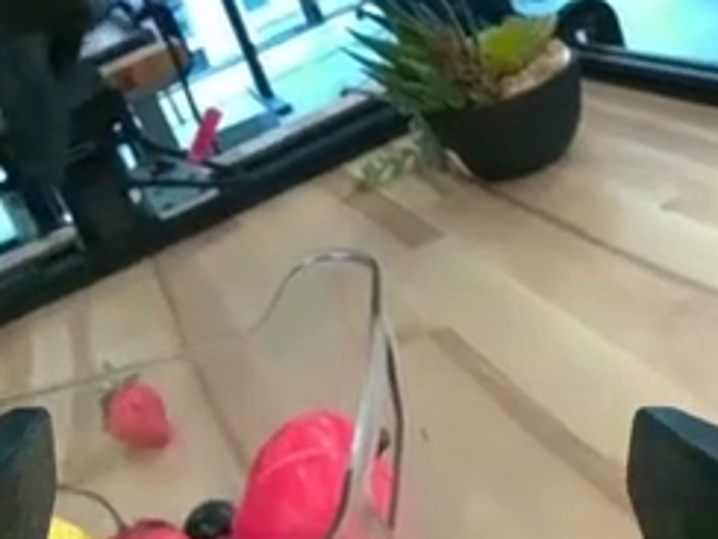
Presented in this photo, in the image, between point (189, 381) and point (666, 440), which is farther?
point (189, 381)

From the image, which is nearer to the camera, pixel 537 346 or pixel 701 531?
pixel 701 531

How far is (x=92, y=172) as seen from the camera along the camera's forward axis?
28.04 inches

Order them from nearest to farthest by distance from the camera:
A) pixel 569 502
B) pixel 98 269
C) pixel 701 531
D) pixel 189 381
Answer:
pixel 701 531, pixel 569 502, pixel 189 381, pixel 98 269

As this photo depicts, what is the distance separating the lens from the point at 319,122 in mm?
811

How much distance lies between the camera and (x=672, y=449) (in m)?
0.11

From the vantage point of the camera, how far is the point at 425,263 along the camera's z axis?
551mm

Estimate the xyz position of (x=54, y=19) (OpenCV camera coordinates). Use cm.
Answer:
(-11.2, -9.1, 34.4)

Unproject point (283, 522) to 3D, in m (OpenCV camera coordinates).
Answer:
(-0.025, 0.083, 0.312)

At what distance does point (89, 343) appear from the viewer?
2.018 ft

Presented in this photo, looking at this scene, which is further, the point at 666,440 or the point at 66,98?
the point at 66,98

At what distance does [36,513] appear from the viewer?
0.09m

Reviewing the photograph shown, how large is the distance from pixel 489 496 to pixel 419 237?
9.75 inches

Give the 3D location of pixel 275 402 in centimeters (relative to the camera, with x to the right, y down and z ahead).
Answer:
(-4.2, 6.4, 46.6)

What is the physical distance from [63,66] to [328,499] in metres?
0.19

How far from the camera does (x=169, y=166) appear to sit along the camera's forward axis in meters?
0.78

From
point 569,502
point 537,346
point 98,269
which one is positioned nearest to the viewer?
point 569,502

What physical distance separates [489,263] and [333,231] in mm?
148

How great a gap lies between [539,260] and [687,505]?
0.41 metres

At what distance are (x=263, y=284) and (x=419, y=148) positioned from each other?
0.17m

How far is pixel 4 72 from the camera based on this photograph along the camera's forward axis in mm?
351

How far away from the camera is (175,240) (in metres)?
0.73

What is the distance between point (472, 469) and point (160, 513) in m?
0.14
